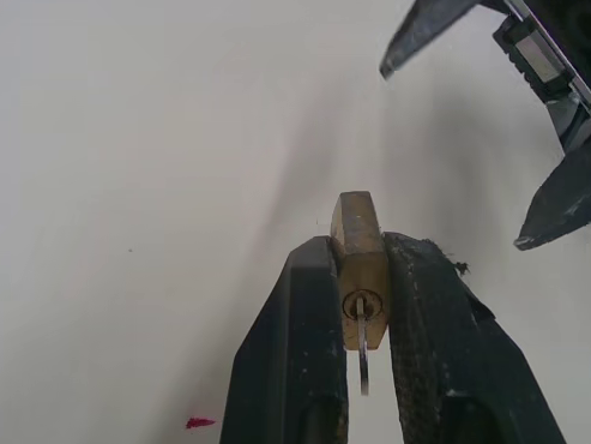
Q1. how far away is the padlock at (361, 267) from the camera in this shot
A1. From the lens, the padlock at (361, 267) is about 3.6 in away.

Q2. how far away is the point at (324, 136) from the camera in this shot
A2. From the lens, the point at (324, 136) is about 9.1 in away.

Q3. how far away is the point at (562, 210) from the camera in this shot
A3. From the lens, the point at (562, 210) is about 5.1 in away.

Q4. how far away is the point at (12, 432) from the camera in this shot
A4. From the lens, the point at (12, 432) is about 4.5 in away.

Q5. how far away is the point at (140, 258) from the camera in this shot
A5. From the lens, the point at (140, 258) is about 6.1 in away.

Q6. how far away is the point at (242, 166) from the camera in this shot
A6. From the lens, the point at (242, 166) is about 7.8 in away.

